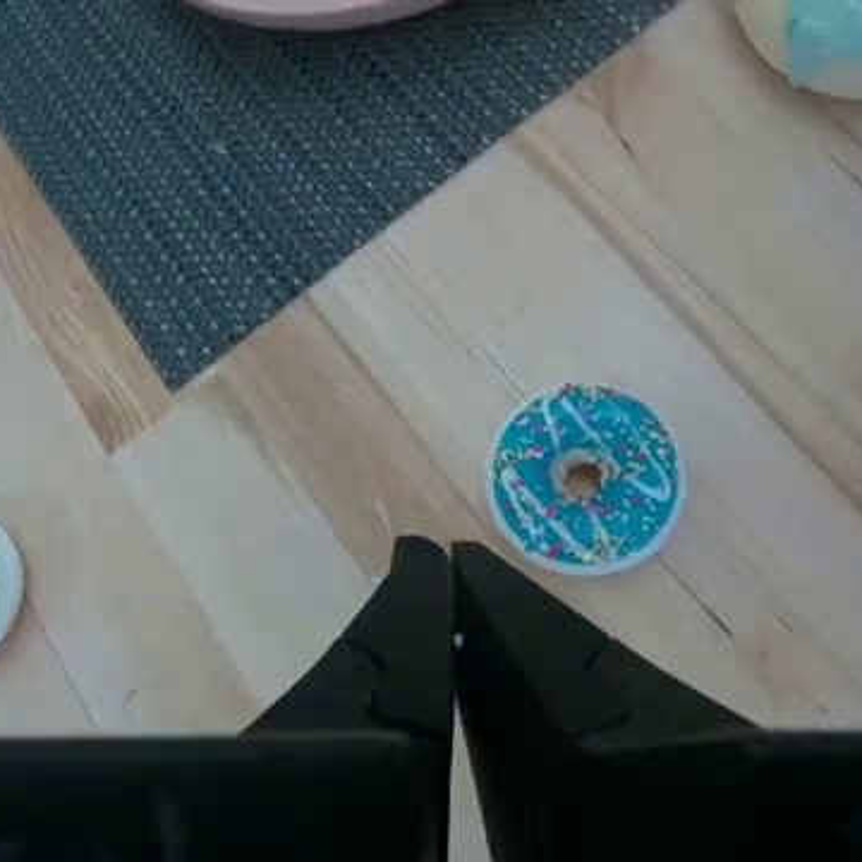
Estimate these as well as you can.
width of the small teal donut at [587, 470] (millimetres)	47
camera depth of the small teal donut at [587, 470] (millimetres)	200
